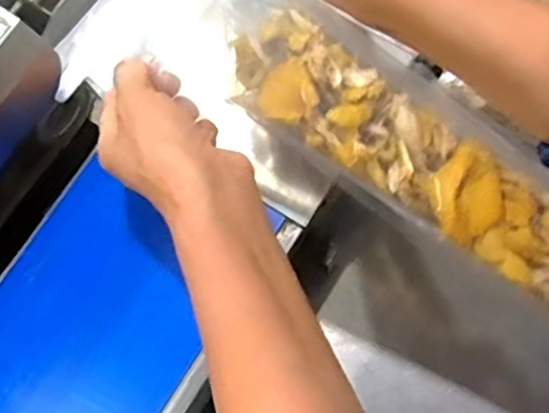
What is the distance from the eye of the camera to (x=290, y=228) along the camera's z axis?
0.431 meters

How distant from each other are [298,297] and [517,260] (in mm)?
142

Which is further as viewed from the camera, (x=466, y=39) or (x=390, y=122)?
(x=390, y=122)

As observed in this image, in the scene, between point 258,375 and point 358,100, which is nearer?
point 258,375

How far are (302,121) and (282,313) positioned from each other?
4.34 inches

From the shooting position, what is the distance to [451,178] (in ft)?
1.184

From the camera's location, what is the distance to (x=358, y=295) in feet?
1.803

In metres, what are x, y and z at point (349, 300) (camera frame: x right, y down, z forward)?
(0.065, 0.080, 0.550)

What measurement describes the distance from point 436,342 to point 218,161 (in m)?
0.296

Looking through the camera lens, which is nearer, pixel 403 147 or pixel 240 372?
pixel 240 372

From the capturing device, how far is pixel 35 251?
94.0 centimetres

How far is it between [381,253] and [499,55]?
0.815ft

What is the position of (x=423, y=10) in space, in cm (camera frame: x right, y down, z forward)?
(7.9, -10.4, 33.8)

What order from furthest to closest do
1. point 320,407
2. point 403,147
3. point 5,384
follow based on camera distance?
1. point 5,384
2. point 403,147
3. point 320,407

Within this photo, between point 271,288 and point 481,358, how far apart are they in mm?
283

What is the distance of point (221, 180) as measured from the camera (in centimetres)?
32.6

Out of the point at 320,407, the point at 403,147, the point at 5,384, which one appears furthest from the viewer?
the point at 5,384

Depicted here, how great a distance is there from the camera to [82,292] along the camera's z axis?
38.08 inches

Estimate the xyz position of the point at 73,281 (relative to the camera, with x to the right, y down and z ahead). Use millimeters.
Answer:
(-293, 110, 964)

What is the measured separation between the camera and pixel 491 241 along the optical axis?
0.379 metres

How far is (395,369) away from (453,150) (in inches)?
9.26

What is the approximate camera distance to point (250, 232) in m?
0.327

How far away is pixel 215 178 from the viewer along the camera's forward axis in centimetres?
32.5
